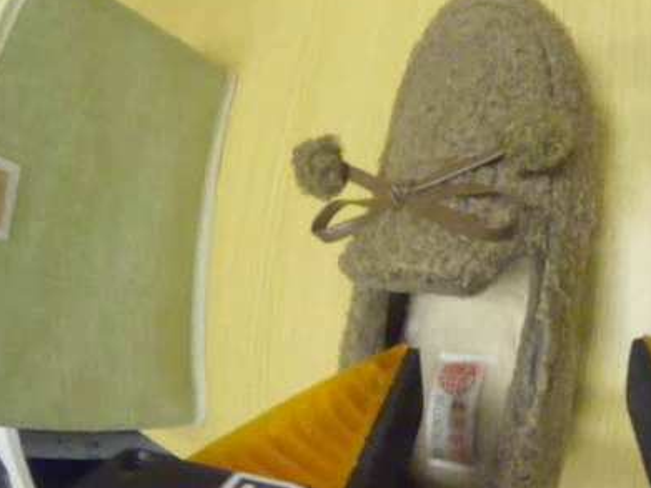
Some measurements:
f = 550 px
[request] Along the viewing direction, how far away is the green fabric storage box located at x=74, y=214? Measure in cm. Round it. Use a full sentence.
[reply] The z-distance from the camera to the green fabric storage box located at x=74, y=214 is 28 cm.
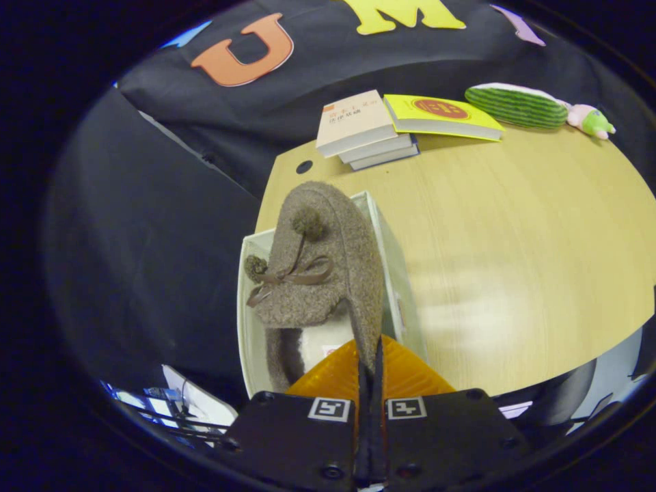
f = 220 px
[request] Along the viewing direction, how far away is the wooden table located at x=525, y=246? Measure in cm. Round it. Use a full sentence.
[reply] The z-distance from the camera to the wooden table located at x=525, y=246 is 26 cm.
